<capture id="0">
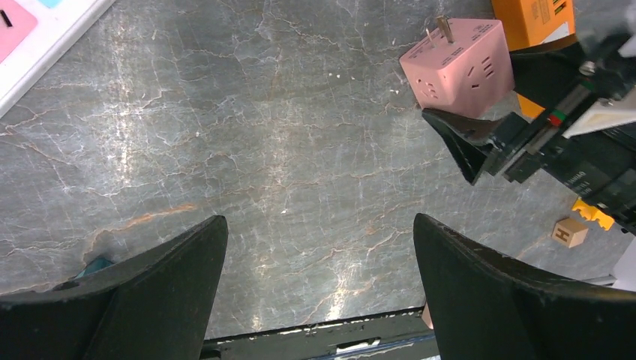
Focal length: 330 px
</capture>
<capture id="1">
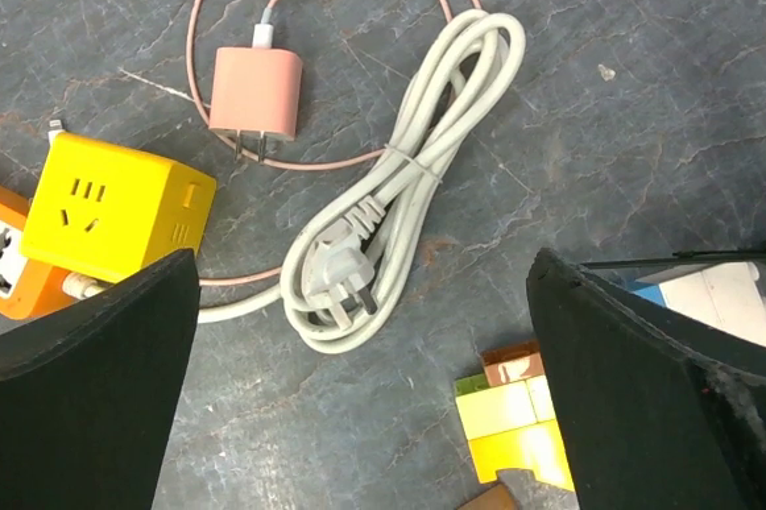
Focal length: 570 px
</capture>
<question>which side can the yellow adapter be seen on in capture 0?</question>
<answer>Right</answer>
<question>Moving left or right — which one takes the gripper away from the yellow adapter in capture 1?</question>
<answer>Right</answer>
